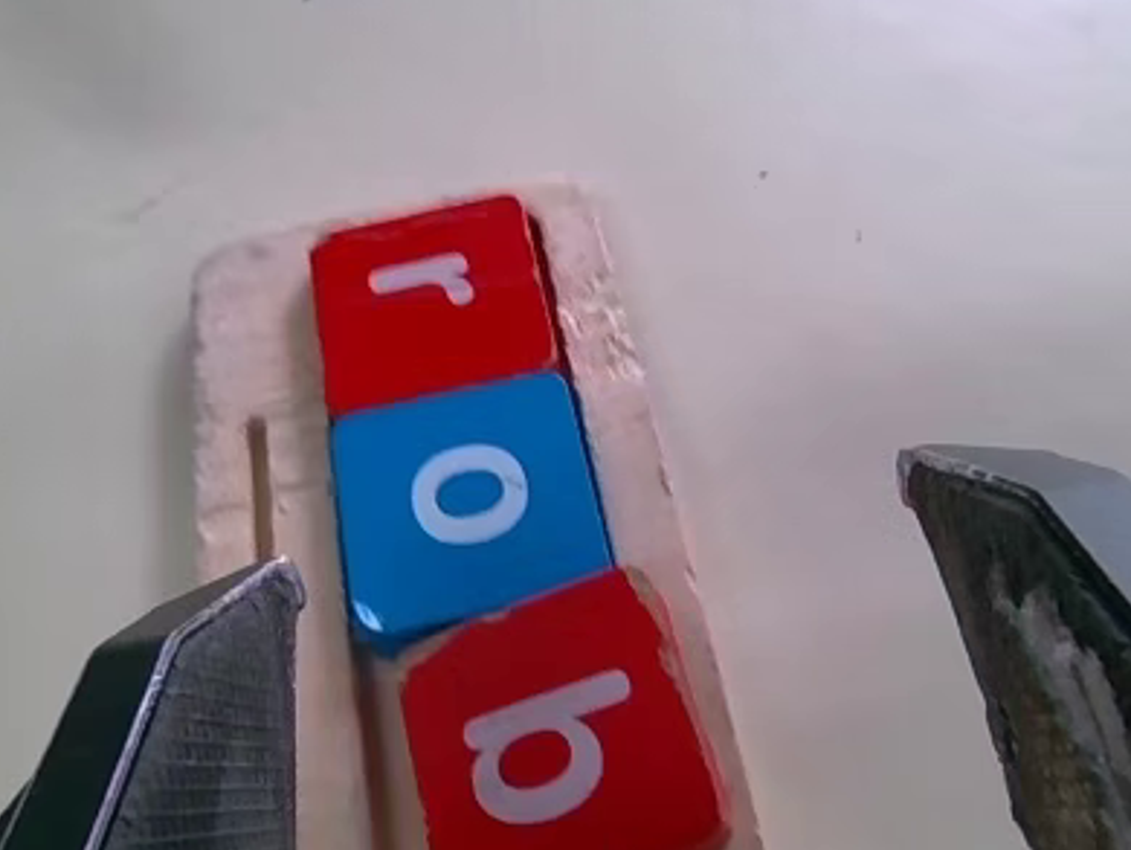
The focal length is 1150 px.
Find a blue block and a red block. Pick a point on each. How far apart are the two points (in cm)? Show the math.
Blue block: at (468, 509), depth ≈ 13.7 cm
Red block: at (564, 773), depth ≈ 12.0 cm
Difference across the image ≈ 2.9 cm
Depth difference = 13.7 − 12.0 = 1.7 cm
Straight-line distance = √(difference across the image² + depth difference²) = √(2.9² + 1.7²) = 3.4 cm
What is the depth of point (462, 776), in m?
0.120
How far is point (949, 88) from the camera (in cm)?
17.9
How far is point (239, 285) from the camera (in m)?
0.164
